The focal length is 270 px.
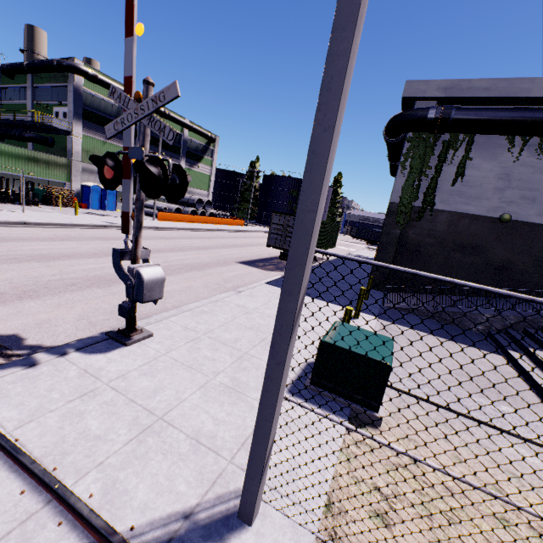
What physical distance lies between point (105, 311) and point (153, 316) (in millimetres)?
1585

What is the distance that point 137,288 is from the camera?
17.7 feet

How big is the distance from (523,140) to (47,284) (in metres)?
20.2

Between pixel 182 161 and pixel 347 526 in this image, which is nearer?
pixel 347 526

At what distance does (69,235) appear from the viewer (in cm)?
1645

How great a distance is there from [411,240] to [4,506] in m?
16.5

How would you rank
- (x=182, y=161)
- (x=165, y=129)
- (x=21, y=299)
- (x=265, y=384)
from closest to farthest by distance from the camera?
(x=265, y=384) → (x=165, y=129) → (x=21, y=299) → (x=182, y=161)

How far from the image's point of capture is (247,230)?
41.0 metres

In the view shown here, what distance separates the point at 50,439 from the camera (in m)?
3.41

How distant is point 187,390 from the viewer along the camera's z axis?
4719mm

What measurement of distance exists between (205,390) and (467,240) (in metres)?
14.9

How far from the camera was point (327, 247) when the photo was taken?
24281 mm

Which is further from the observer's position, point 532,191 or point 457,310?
point 532,191

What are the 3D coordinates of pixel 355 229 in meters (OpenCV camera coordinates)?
(19.74, -9.92, 64.12)

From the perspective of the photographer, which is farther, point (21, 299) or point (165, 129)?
point (21, 299)

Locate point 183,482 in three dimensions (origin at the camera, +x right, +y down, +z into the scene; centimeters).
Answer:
(-103, 248, 320)

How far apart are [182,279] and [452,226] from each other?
13.7m

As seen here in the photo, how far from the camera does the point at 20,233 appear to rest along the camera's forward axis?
14.7 m

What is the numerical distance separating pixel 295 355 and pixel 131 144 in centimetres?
578

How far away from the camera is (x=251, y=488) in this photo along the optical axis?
2799 mm

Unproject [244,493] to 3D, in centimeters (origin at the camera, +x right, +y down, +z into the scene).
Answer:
(-28, 233, 285)

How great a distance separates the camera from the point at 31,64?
28641mm

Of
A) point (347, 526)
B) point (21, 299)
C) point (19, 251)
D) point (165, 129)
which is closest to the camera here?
point (347, 526)
